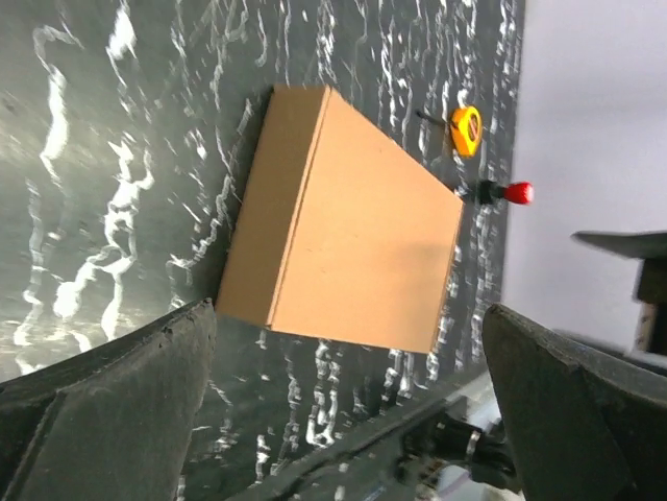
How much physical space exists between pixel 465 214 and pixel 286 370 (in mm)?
402

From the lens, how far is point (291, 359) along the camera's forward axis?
1.380ft

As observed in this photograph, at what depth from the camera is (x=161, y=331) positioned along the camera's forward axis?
11.1cm

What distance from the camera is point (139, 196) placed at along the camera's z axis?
29.6cm

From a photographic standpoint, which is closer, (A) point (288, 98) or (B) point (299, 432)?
(A) point (288, 98)

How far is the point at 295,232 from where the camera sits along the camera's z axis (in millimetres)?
321

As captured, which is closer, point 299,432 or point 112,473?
point 112,473

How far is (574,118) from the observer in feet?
2.58

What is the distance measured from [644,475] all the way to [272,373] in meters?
0.36

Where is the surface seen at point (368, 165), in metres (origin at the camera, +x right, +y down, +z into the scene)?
(0.030, -0.071, 0.378)

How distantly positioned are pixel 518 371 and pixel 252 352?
29.9 centimetres

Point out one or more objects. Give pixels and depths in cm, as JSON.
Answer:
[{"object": "orange tape measure", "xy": [464, 129], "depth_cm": 60.9}]

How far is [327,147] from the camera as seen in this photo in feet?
1.11

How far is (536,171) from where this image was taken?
2.721 feet

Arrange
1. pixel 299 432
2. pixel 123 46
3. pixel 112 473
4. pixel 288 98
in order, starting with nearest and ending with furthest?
pixel 112 473
pixel 123 46
pixel 288 98
pixel 299 432

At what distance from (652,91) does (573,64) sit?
14.0 centimetres

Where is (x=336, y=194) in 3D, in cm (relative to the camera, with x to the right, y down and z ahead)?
(0.3, -4.3, 35.0)

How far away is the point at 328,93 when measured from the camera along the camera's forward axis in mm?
335
